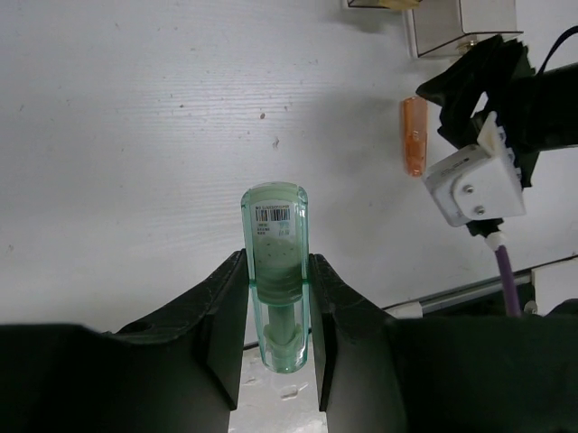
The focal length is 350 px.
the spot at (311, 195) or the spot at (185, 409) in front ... The spot at (185, 409)
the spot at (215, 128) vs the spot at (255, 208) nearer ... The spot at (255, 208)
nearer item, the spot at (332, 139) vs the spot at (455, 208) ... The spot at (455, 208)
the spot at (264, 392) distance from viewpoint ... 33.5 centimeters
